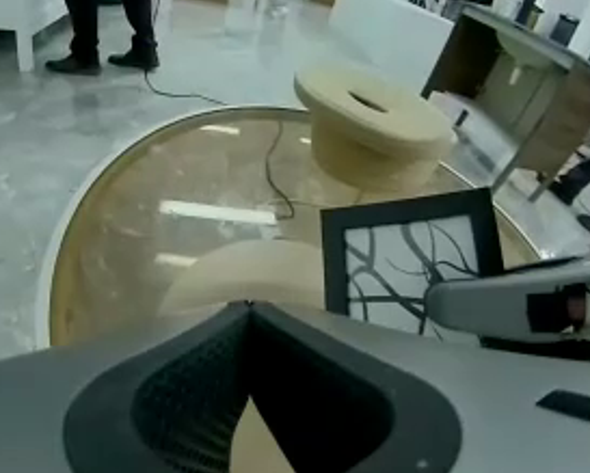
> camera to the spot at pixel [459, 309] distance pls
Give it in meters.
0.170
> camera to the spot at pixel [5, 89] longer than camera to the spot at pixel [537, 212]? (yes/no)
no
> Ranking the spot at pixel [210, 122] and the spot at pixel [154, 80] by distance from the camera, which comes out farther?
spot at pixel [154, 80]
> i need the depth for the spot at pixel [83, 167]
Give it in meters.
0.875
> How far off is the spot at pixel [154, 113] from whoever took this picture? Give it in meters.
1.168
